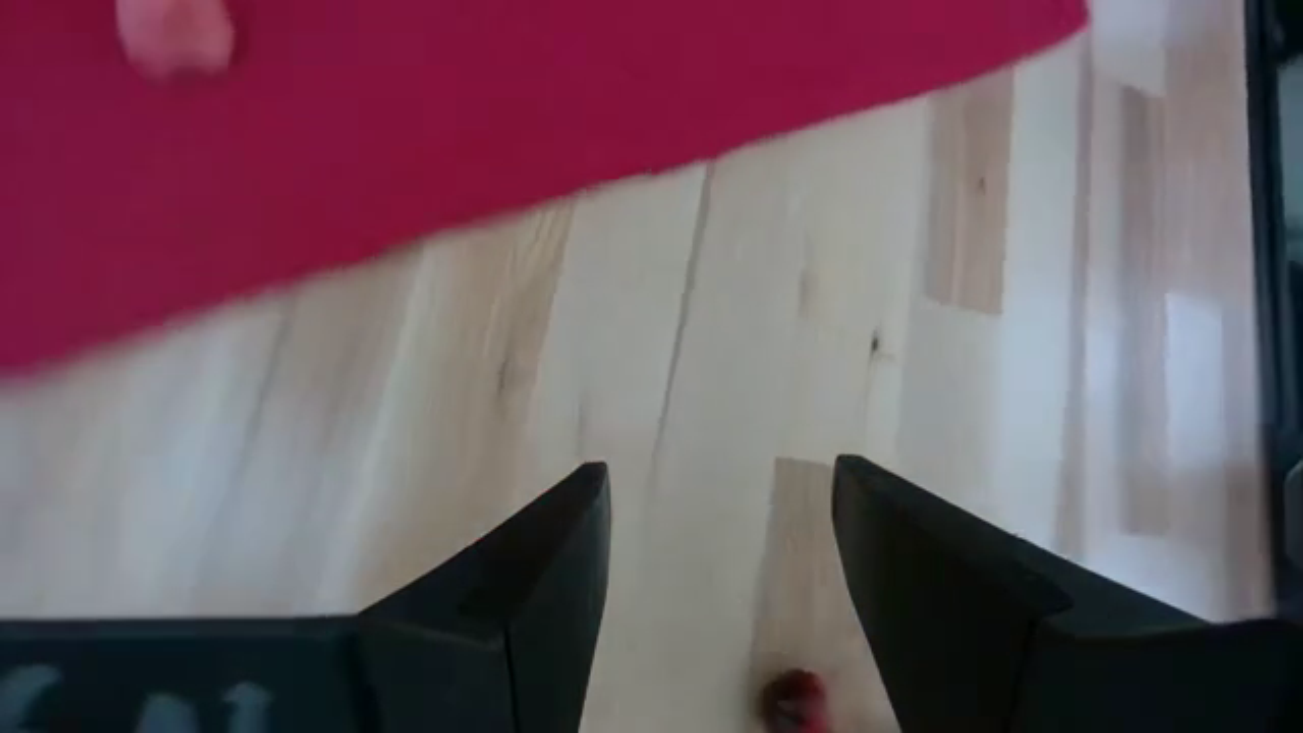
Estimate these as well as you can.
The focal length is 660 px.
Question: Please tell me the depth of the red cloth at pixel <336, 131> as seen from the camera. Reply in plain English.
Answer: Roughly 0.213 meters.

